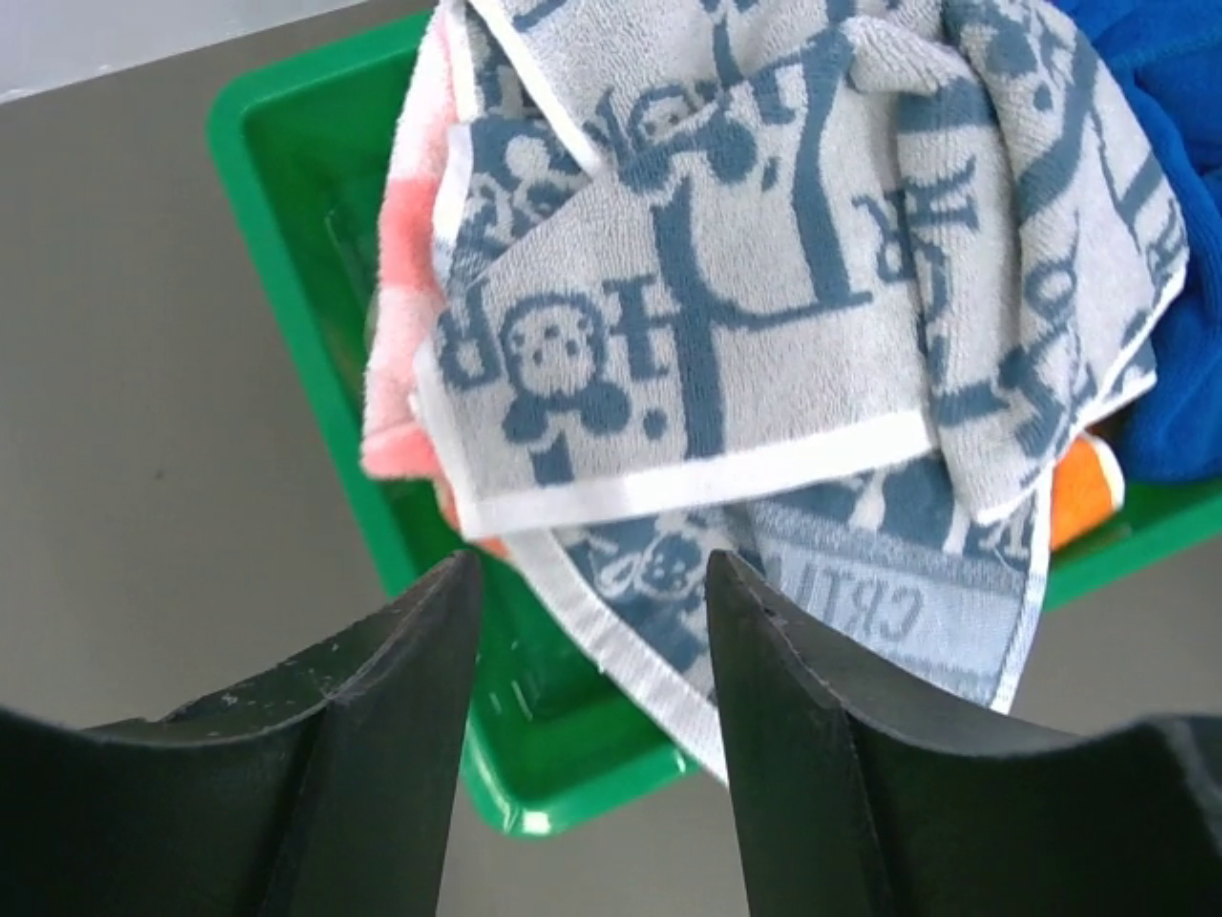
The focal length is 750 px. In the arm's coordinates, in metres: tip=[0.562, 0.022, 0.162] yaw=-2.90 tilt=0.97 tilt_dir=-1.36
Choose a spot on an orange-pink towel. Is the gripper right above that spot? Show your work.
Orange-pink towel: at (405, 325)
Where the gripper would land: (582, 557)
Error right in the image ~ -0.051 m
Error up in the image ~ 0.064 m
Image right, in the arm's axes = (cos(yaw), sin(yaw)) = (cos(-2.90), sin(-2.90)) = (-0.971, -0.239)
Image up, in the arm's axes = (-sin(yaw), cos(yaw)) = (0.239, -0.971)
Move = error right * image right + error up * image up = -0.051 * (-0.971, -0.239) + 0.064 * (0.239, -0.971) = (0.065, -0.050) m
New position = tip + move = (0.562, 0.022) + (0.065, -0.050) = (0.627, -0.028) m
Distance to move = sqrt(0.065**2 + (-0.050)**2) = 0.082 m
Lined up (within 0.02 m)? 0.082 >= 0.02, so no
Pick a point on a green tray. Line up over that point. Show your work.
Green tray: at (306, 211)
Where the gripper would land: (582, 557)
Error right in the image ~ -0.096 m
Error up in the image ~ 0.116 m
Image right, in the arm's axes = (cos(yaw), sin(yaw)) = (cos(-2.90), sin(-2.90)) = (-0.971, -0.239)
Image up, in the arm's axes = (-sin(yaw), cos(yaw)) = (0.239, -0.971)
Move = error right * image right + error up * image up = -0.096 * (-0.971, -0.239) + 0.116 * (0.239, -0.971) = (0.121, -0.090) m
New position = tip + move = (0.562, 0.022) + (0.121, -0.090) = (0.683, -0.068) m
Distance to move = sqrt(0.121**2 + (-0.090)**2) = 0.151 m
Lined up already (within 0.02 m)? 0.151 >= 0.02, so no
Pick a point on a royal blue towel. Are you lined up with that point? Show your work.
Royal blue towel: at (1188, 344)
Where the gripper would land: (582, 557)
Error right in the image ~ 0.202 m
Error up in the image ~ 0.072 m
Image right, in the arm's axes = (cos(yaw), sin(yaw)) = (cos(-2.90), sin(-2.90)) = (-0.971, -0.239)
Image up, in the arm's axes = (-sin(yaw), cos(yaw)) = (0.239, -0.971)
Move = error right * image right + error up * image up = 0.202 * (-0.971, -0.239) + 0.072 * (0.239, -0.971) = (-0.179, -0.118) m
New position = tip + move = (0.562, 0.022) + (-0.179, -0.118) = (0.383, -0.096) m
Distance to move = sqrt((-0.179)**2 + (-0.118)**2) = 0.214 m
Lined up (within 0.02 m)? 0.214 >= 0.02, so no
